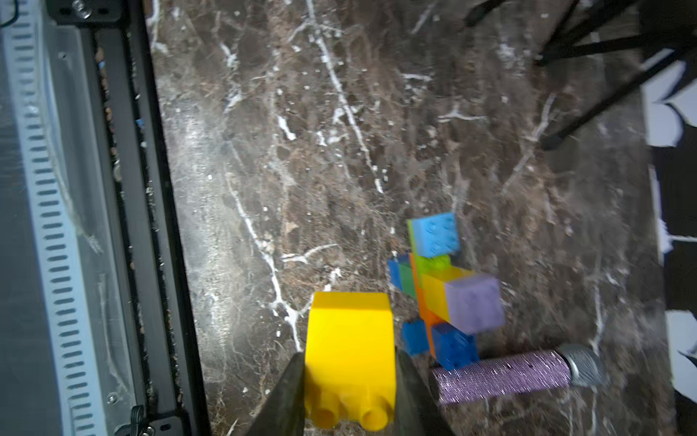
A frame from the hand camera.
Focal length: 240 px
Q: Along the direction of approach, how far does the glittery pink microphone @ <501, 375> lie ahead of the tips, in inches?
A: 5.5 in
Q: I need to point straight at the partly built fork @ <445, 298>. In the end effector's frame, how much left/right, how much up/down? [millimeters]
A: right by 77 mm, then down by 47 mm
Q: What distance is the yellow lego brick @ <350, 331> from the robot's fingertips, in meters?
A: 0.016 m
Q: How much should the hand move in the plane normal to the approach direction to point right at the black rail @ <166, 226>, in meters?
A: left by 0.209 m, then down by 0.040 m
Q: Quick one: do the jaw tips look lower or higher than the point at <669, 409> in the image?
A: higher
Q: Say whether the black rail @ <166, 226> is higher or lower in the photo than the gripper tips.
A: higher
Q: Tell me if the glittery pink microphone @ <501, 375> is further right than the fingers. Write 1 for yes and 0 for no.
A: 1
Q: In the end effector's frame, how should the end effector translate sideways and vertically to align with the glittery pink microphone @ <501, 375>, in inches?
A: right by 7.9 in, then down by 8.5 in
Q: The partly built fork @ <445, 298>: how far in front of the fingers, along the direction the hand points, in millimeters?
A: 86 mm
